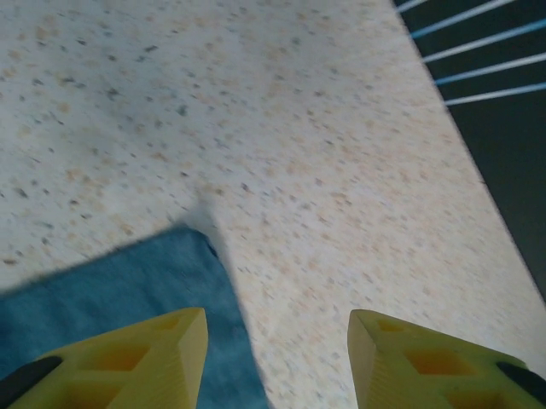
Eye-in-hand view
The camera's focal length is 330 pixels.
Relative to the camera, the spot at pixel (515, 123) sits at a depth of twenty-one centimetres.
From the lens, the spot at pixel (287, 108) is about seventeen centimetres away.
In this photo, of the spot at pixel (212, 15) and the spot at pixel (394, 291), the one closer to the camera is the spot at pixel (212, 15).
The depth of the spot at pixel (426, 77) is twenty-two centimetres.
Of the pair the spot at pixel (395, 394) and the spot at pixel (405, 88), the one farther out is the spot at pixel (405, 88).
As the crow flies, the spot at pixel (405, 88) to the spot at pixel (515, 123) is eight centimetres.
